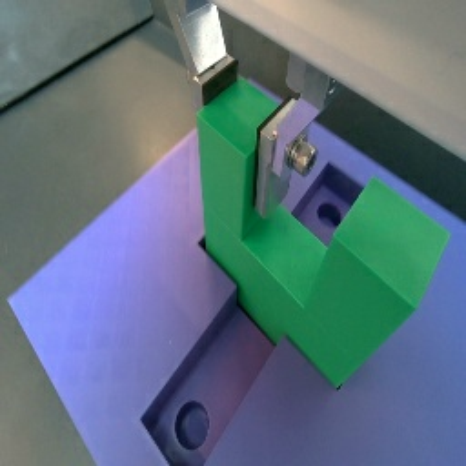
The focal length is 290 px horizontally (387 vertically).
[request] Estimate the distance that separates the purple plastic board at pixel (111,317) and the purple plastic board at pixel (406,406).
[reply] About 6.4 inches.
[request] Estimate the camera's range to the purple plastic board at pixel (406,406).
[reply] About 5.6 inches.
